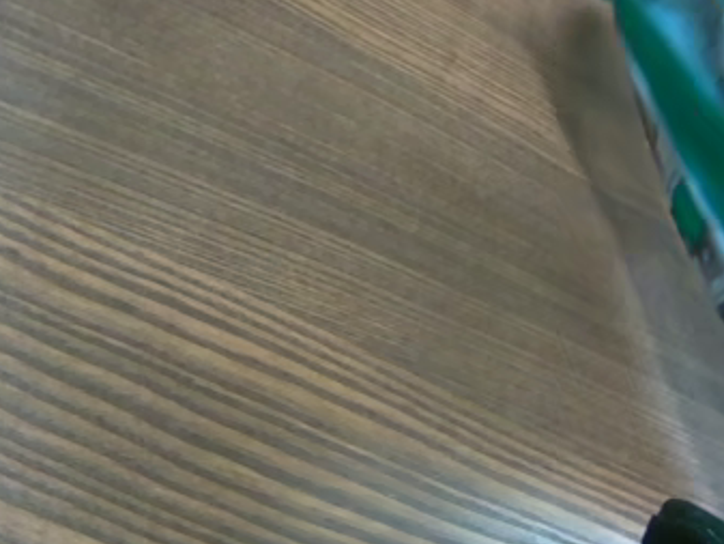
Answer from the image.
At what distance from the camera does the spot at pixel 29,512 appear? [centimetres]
18.9 centimetres
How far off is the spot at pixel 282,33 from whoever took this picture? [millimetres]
277 millimetres
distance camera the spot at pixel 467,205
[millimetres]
299 millimetres
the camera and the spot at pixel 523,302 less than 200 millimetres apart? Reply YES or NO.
NO
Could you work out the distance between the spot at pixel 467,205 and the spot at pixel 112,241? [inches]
5.8 inches
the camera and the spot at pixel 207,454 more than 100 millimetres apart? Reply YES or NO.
YES
